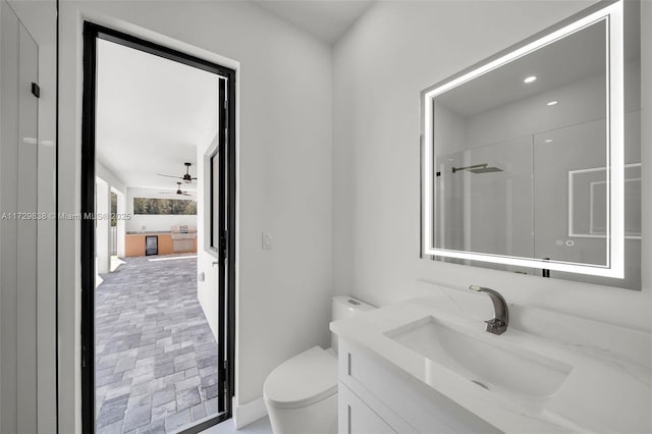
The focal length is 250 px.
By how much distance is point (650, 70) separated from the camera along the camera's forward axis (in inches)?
27.4

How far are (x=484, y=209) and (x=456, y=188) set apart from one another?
151mm

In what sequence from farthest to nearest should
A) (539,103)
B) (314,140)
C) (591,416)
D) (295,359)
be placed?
(314,140) → (295,359) → (539,103) → (591,416)

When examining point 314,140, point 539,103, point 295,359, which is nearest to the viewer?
point 539,103

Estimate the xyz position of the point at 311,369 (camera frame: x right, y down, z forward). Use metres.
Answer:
(-0.08, 0.85, 1.41)

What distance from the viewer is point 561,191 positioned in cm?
86

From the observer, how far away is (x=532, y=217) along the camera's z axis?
0.93 m

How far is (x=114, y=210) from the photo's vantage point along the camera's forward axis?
1.46 meters

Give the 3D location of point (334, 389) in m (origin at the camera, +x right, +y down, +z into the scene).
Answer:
(0.04, 0.85, 1.25)

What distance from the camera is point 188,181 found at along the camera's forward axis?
2361mm

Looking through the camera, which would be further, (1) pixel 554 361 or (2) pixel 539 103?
(2) pixel 539 103

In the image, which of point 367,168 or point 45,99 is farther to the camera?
point 367,168

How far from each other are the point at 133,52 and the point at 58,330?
63.1 inches

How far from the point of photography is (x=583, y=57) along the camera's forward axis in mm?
820

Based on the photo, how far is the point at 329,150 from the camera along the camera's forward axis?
1.90m

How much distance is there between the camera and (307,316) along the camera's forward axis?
177 cm

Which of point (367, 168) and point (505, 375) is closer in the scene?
point (505, 375)

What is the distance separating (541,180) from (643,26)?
0.46m

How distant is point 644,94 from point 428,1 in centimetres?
98

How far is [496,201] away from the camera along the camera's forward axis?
3.37 ft

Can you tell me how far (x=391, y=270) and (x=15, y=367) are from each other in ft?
5.30

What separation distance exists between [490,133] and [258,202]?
4.13 feet

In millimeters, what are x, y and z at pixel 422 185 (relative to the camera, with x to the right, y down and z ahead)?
(486, -157, 1277)
